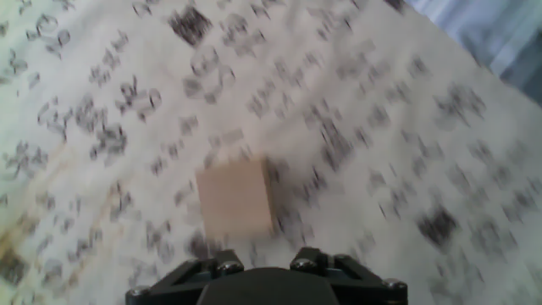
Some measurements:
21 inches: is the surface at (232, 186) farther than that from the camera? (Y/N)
N
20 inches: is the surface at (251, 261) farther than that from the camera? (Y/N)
N
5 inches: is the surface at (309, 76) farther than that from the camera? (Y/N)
Y
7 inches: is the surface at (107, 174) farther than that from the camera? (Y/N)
Y
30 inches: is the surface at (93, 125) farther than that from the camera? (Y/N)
N
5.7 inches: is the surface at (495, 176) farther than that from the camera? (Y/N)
Y
